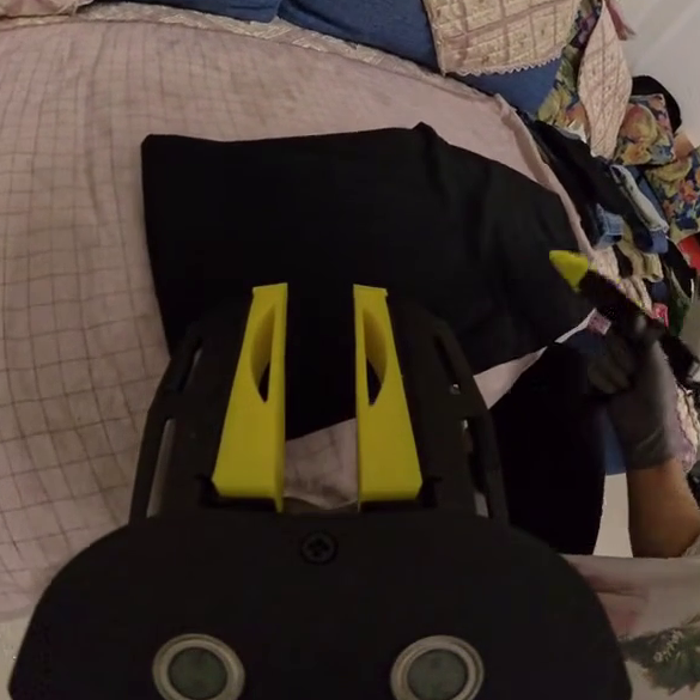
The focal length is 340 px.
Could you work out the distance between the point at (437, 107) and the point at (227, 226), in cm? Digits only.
71.9

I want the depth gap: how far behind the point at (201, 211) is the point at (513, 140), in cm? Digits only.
58.7

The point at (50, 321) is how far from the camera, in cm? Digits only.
20.5

